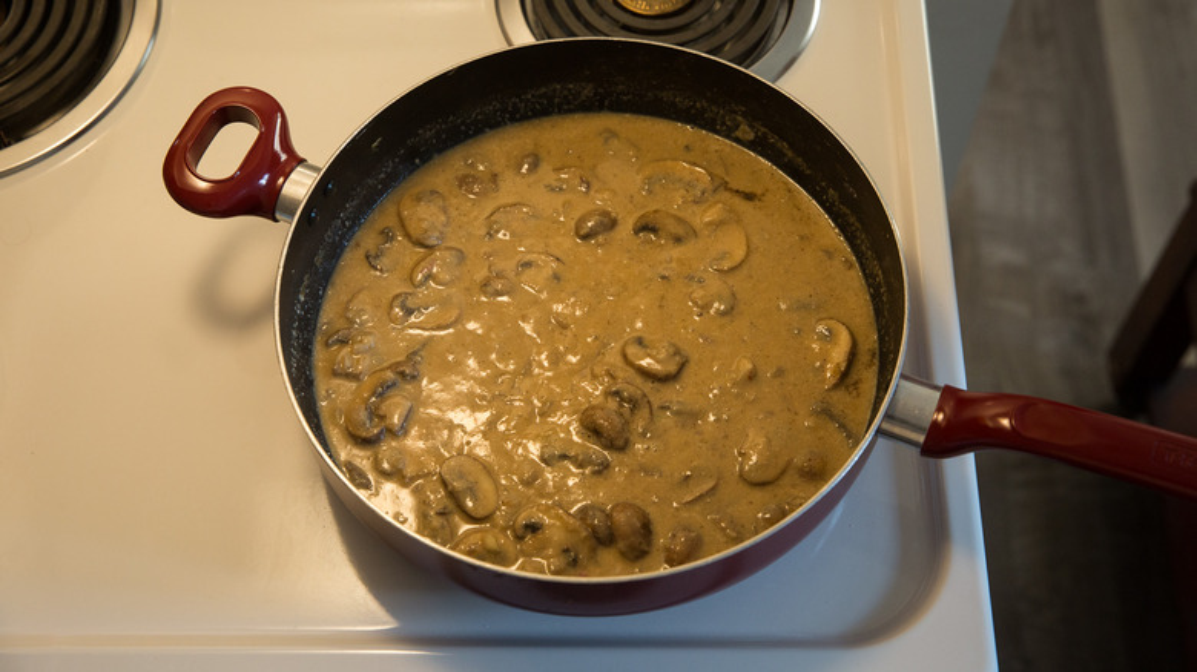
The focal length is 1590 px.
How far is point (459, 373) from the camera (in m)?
0.785
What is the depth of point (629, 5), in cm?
89.8
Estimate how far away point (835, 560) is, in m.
0.756
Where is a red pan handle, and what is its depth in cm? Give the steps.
Location: (1064, 438)
Endpoints: (935, 413), (1196, 462)
Span in the image = √((1196 - 935)² + (462 - 413)²) = 266 px
Real span ≈ 11.6 cm
Depth = focal length × real span / span in the image = 1590 × 11.6 / 266 = 69.3 cm
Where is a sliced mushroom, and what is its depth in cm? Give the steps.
Location: (554, 539)
Endpoints: (516, 517), (593, 557)
Span in the image = √((593 - 516)² + (557 - 517)²) = 87 px
Real span ≈ 4.0 cm
Depth = focal length × real span / span in the image = 1590 × 4.0 / 87 = 73.1 cm
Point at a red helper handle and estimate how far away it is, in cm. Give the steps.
Location: (250, 171)
Endpoints: (186, 207), (280, 105)
Span in the image = √((280 - 186)² + (207 - 105)²) = 139 px
Real span ≈ 6.7 cm
Depth = focal length × real span / span in the image = 1590 × 6.7 / 139 = 76.6 cm
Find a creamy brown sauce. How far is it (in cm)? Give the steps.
Location: (596, 349)
Endpoints: (315, 362), (872, 335)
Span in the image = √((872 - 315)² + (362 - 335)²) = 558 px
Real span ≈ 27.7 cm
Depth = focal length × real span / span in the image = 1590 × 27.7 / 558 = 78.9 cm
